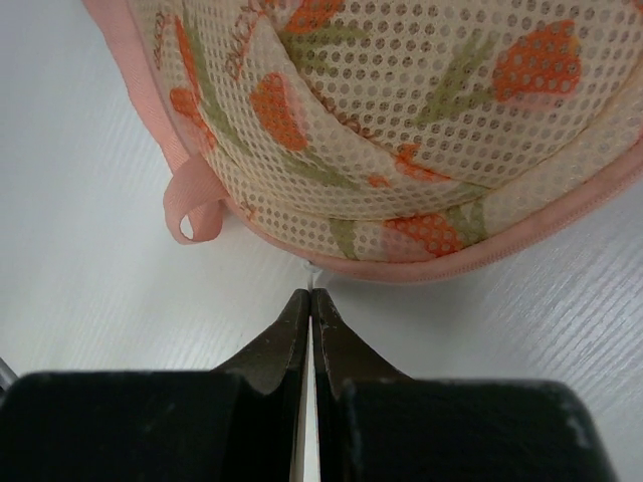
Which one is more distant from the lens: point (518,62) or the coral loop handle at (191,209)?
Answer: the coral loop handle at (191,209)
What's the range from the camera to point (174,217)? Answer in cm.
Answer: about 14.5cm
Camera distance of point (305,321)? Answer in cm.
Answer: about 11.1cm
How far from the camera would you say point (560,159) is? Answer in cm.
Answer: about 9.7cm
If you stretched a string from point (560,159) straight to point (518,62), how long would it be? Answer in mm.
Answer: about 27mm
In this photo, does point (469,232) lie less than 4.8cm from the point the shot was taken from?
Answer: no
